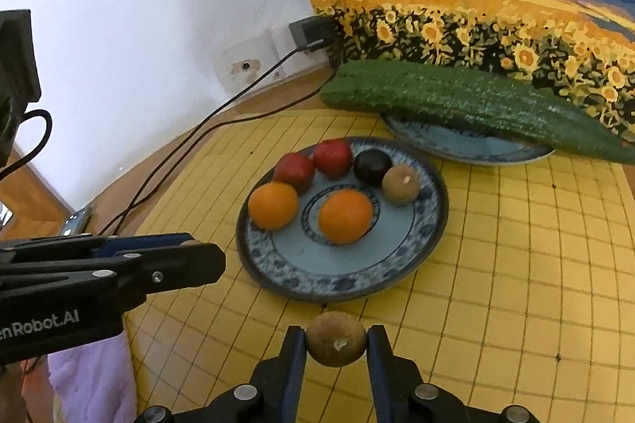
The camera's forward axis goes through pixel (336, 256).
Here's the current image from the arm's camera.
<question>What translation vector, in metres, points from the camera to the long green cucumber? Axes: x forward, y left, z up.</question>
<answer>(0.191, -0.086, 0.117)</answer>
